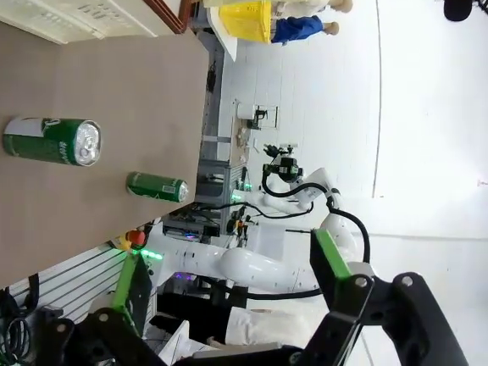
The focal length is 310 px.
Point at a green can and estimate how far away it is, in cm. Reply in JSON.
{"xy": [150, 185], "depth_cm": 65.1}
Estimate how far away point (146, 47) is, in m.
0.665
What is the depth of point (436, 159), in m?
3.932
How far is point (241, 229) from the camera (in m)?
3.037
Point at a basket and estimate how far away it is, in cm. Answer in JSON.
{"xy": [246, 20], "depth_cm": 125.1}
